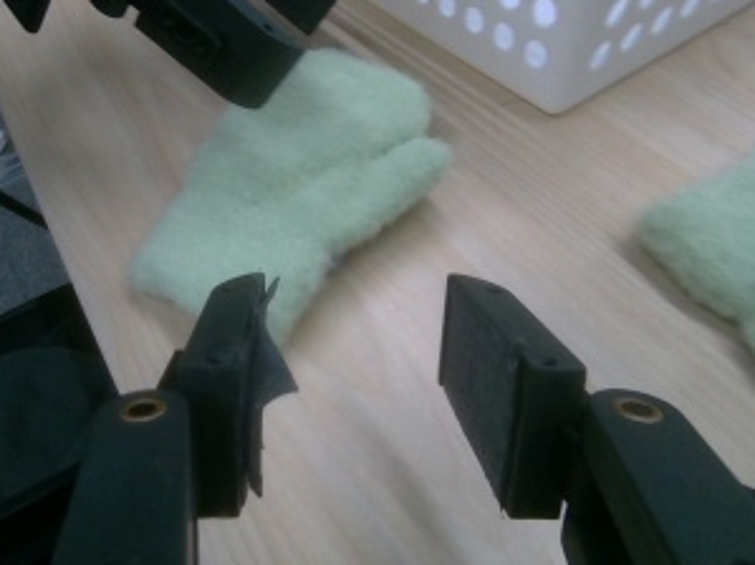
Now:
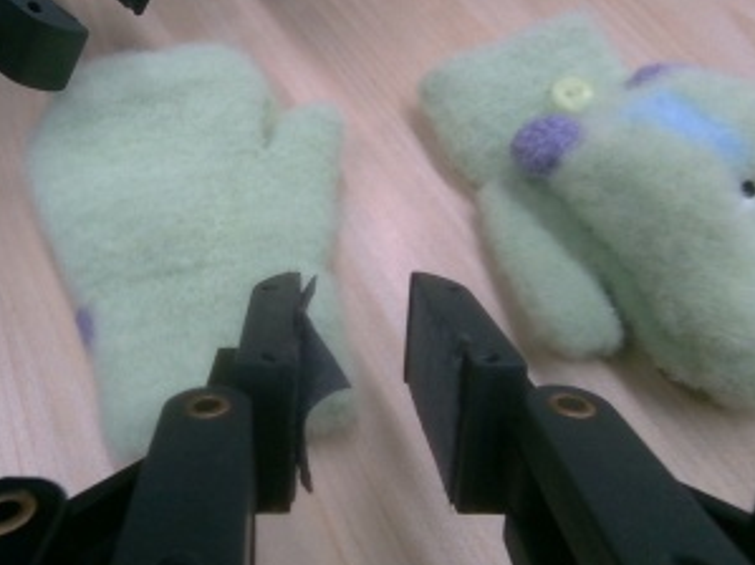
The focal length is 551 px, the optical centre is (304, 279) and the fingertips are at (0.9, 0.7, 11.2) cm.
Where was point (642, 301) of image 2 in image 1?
out of view
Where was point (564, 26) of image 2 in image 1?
out of view
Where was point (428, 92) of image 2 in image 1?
[654, 228]
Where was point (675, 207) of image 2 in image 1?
out of view
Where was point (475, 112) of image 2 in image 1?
[722, 246]
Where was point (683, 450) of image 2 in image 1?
out of view
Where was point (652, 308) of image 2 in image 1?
out of view
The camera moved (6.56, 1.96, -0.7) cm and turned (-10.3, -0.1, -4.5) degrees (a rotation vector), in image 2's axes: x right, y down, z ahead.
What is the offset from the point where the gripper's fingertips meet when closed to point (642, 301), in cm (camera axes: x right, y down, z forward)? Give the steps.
Match in image 1: out of view, so can't triangulate
Estimated depth ≈ 12.0 cm
Right of the camera = (x - centre x) · depth / focal length = (642 - 304) · 12.0 / 551 = 7.4 cm
Down from the camera = (y - centre y) · depth / focal length = (301 - 279) · 12.0 / 551 = 0.5 cm
Offset = (right, down, depth) - fingertips = (7.4, 0.5, 12.0) - (0.9, 0.7, 11.2) = (6.5, -0.2, 0.8) cm
Between the fingers? no
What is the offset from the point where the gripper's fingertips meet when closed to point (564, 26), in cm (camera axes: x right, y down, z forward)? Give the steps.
Match in image 1: out of view, so can't triangulate
Estimated depth ≈ 15.2 cm
Right of the camera ≈ 7.3 cm
Down from the camera ≈ -7.1 cm
Offset = (right, down, depth) - fingertips = (7.3, -7.1, 15.2) - (0.9, 0.7, 11.2) = (6.4, -7.8, 4.0) cm
Between the fingers? no
